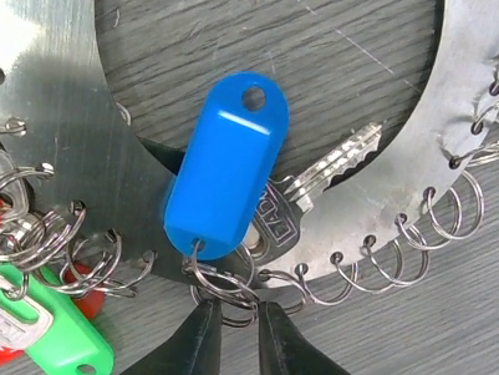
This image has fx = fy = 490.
Q: Is the blue-capped key at pixel [237, 138] thinner than 1 centimeter across? Format: JSON
A: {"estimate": false}
Q: Please say whether the green-capped key at pixel [71, 351] appears left or right of the blue-capped key at pixel [237, 138] in the photo. Format: JSON
A: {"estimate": "left"}
Q: in the picture, is the green-capped key at pixel [71, 351] down or up relative to the blue-capped key at pixel [237, 138]? Format: JSON
A: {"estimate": "down"}
